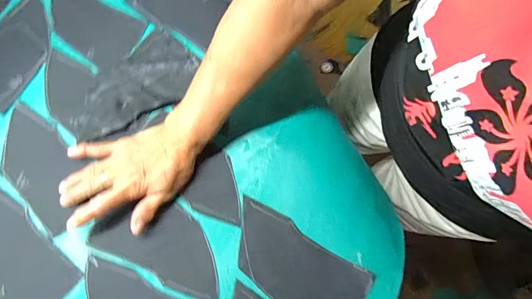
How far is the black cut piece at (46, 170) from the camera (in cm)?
44.8
